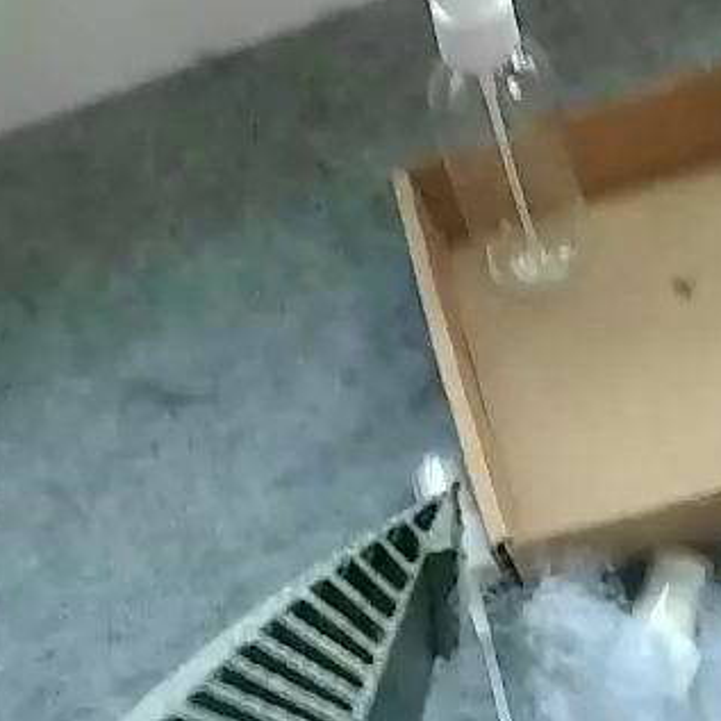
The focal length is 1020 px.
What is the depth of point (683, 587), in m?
0.280
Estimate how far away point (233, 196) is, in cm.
42.3
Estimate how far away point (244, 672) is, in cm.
9.7
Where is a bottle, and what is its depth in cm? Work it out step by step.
Pixel: (492, 85)
Edges: (433, 111), (553, 83)
Apparent size = √((553 − 433)² + (111 − 83)²) = 123 px
Actual size ≈ 3.6 cm
Distance = focal length × actual size / apparent size = 1020 × 3.6 / 123 = 29.9 cm
